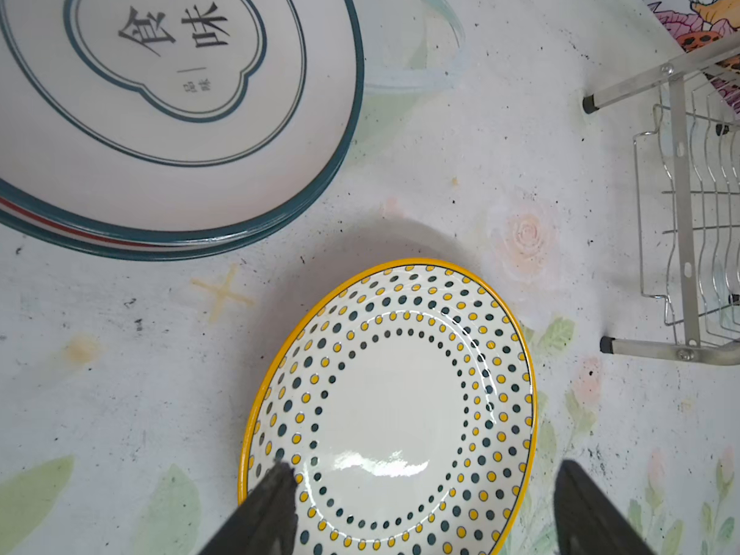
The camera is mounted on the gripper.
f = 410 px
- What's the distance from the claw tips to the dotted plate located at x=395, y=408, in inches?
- The fingertips are 7.6 inches from the dotted plate located at x=395, y=408.
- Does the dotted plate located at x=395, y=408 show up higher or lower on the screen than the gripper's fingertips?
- In the image, the dotted plate located at x=395, y=408 appears higher than the gripper's fingertips.
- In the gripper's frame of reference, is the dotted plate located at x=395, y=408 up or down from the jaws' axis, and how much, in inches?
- For the arm to point straight at the dotted plate located at x=395, y=408, its up/down shift in the gripper frame is 5.0 inches down.
